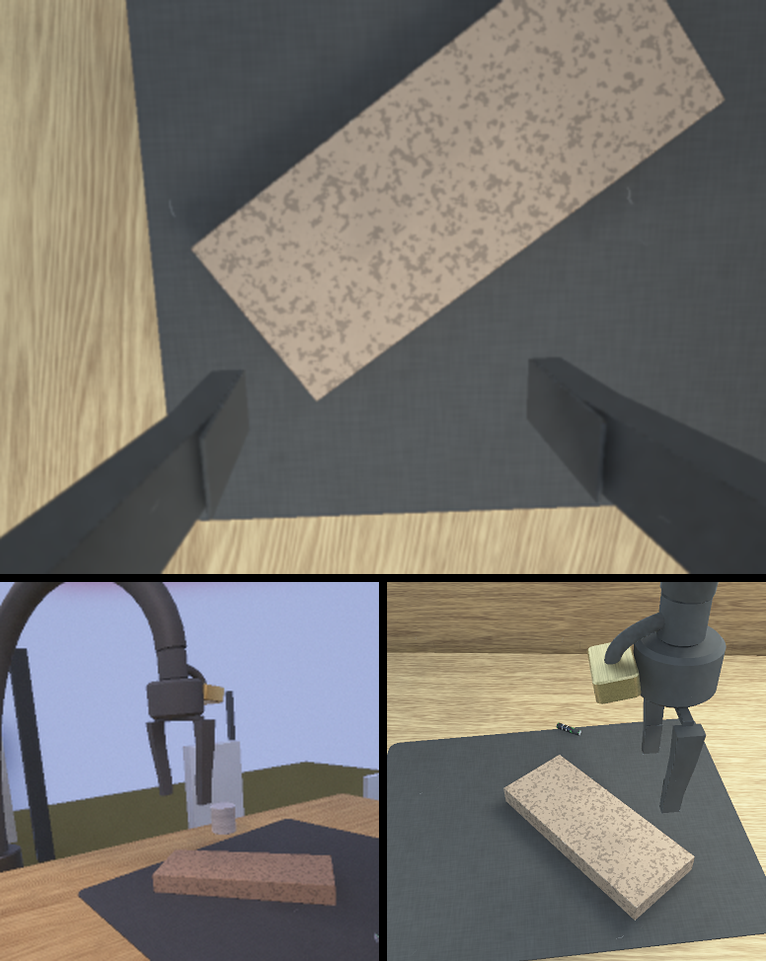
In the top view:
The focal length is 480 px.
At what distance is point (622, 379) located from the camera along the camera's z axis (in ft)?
0.987

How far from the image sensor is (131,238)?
268mm

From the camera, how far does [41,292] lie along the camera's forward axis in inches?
10.61

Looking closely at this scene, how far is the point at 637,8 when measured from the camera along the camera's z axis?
0.782 ft

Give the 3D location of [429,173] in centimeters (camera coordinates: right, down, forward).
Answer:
(2.3, -5.8, 24.4)

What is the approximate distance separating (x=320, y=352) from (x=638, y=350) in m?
0.193

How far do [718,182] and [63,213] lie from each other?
1.232 ft

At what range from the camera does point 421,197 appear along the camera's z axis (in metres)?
0.245

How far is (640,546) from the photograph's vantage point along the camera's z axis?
324 millimetres

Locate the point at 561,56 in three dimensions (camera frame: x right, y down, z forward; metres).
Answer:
(0.086, -0.113, 0.239)

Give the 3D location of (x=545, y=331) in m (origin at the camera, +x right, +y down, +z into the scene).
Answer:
(0.096, 0.026, 0.292)

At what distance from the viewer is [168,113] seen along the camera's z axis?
0.257 metres

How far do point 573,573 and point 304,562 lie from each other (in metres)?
0.178

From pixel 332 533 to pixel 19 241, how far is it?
259 mm

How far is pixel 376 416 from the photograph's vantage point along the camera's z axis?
0.963 ft

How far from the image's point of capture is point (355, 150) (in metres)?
0.239

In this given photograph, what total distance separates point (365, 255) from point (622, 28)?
0.547 feet

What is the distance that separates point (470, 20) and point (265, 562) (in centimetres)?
34.9
